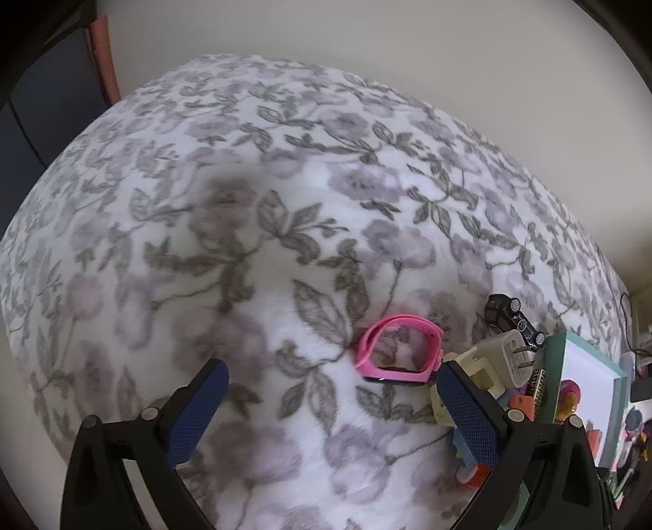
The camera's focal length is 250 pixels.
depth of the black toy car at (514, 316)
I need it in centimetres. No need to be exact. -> Its depth is about 16 centimetres.
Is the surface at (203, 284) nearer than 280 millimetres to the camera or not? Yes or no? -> yes
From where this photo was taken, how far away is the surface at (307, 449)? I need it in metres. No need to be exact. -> Its depth is about 0.14 metres.
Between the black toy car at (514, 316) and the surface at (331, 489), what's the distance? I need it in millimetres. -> Close to 191 millimetres.
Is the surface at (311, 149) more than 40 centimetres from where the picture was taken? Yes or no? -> no
